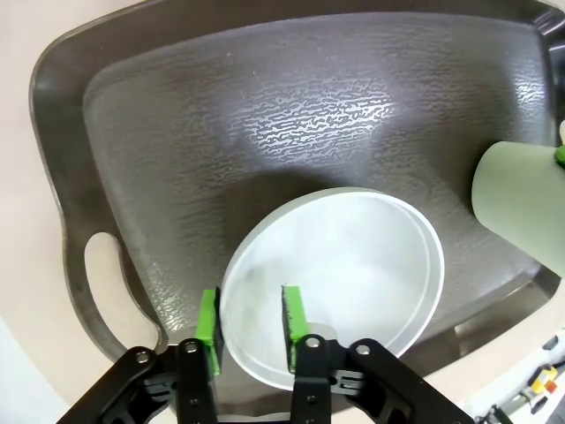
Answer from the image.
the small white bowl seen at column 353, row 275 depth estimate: 18 cm.
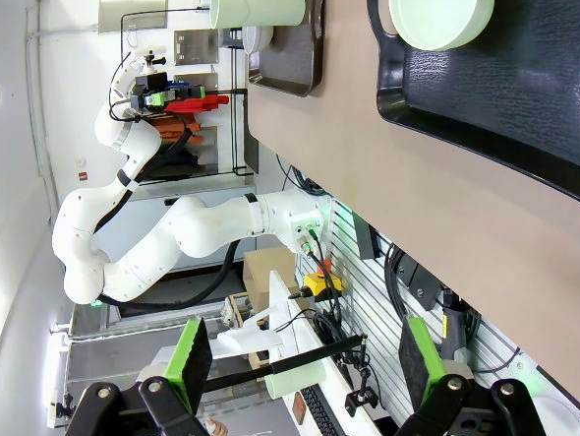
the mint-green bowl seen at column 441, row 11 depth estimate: 23 cm.
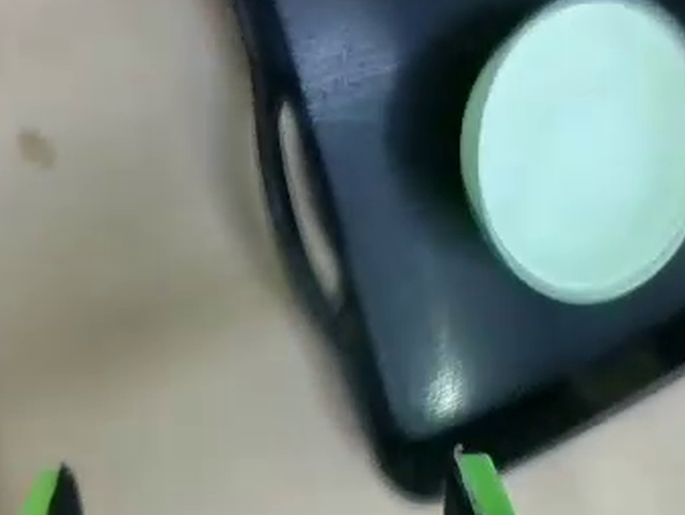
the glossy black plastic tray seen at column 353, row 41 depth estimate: 29 cm.
